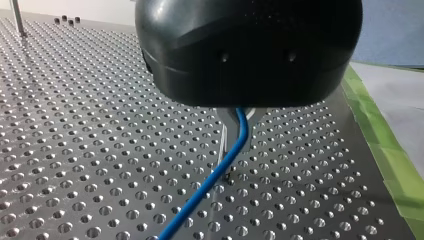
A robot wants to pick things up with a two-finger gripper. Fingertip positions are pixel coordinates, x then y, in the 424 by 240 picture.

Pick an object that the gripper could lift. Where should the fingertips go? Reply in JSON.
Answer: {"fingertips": [[169, 201], [239, 172]]}

